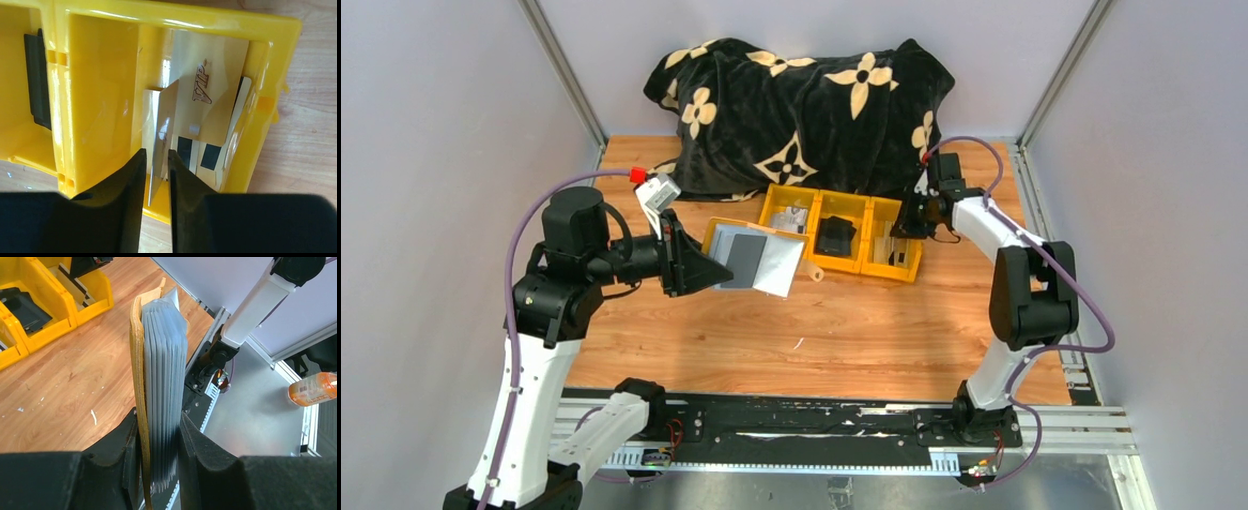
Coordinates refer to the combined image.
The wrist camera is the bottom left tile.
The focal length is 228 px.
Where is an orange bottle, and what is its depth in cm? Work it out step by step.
Position in the image: (317, 389)
Edge pixels: (317, 373), (326, 401)
Size in the image = sqrt((326 - 317)^2 + (401 - 373)^2) = 29 px
Physical size ≈ 10.5 cm
Depth = focal length * physical size / size in the image = 228 * 10.5 / 29 = 82.6 cm
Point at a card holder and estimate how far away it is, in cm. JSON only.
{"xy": [162, 363], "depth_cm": 8.9}
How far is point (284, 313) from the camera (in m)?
0.766
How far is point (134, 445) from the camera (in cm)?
9.4
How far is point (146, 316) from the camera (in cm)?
9.7
